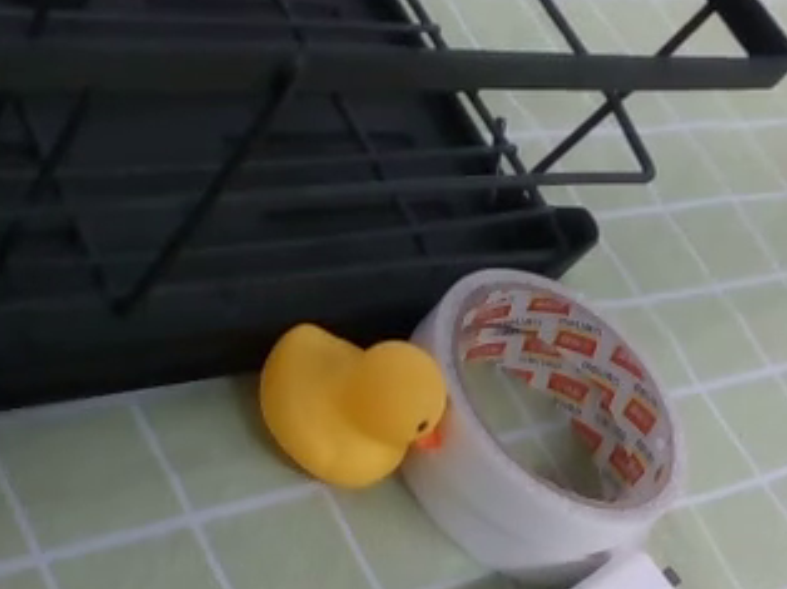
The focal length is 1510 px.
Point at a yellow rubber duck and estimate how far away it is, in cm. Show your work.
Pixel: (349, 402)
Edge pixels: (258, 393), (436, 426)
Size in pixels = √((436 − 258)² + (426 − 393)²) = 181 px
Physical size ≈ 5.2 cm
Depth = focal length × physical size ÷ size in pixels = 1510 × 5.2 ÷ 181 = 43.4 cm
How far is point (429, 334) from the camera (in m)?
0.451
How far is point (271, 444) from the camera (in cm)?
44.1
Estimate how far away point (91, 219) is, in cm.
42.8
